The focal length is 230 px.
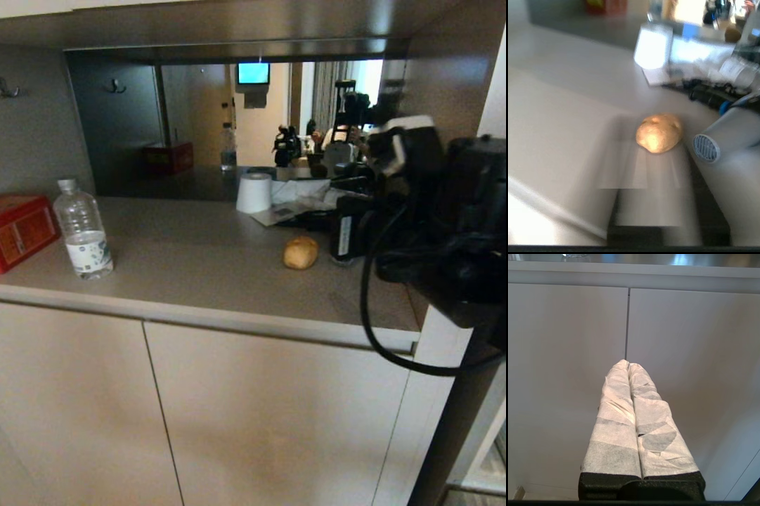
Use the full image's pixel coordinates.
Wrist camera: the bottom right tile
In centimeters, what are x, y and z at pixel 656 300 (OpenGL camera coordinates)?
(4.6, 16.9, -49.5)

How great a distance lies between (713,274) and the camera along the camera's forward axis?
1.504 ft

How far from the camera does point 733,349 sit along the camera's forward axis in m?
0.558

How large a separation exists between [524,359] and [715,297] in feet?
1.677

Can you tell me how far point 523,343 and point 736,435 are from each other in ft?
2.276

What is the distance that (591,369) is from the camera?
24.53 inches

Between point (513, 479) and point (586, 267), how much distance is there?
1.208 metres

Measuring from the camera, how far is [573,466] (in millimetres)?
983

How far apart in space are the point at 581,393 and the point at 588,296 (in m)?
0.301

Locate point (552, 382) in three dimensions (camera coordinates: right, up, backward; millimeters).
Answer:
(-247, -7, -668)

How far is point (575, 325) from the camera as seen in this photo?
1.789ft

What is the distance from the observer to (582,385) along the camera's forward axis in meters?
0.663

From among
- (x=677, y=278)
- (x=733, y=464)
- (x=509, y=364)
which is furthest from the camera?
(x=733, y=464)

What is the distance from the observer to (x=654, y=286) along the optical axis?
484 millimetres

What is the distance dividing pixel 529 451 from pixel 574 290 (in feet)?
2.510

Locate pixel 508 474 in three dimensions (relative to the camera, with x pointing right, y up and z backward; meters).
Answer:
(-0.667, -0.506, -1.137)

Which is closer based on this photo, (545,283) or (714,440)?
(545,283)

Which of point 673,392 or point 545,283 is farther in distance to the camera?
point 673,392

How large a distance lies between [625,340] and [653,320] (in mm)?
84

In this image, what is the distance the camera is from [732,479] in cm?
89.6

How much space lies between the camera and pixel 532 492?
1259mm

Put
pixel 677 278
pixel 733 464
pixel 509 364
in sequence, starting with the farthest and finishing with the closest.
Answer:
pixel 733 464
pixel 509 364
pixel 677 278
